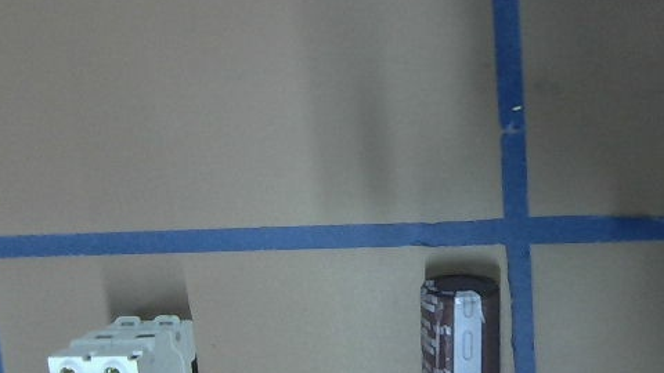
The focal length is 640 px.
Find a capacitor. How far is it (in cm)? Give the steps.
Position in the image: (458, 303)
Edge pixels: (422, 352), (498, 352)
Apparent size = 498 - 422 = 76 px
True size ≈ 2.9 cm
Depth = focal length · true size / apparent size = 640 · 2.9 / 76 = 24.4 cm
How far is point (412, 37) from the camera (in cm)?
25.1
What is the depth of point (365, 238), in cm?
26.3
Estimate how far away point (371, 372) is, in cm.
27.1
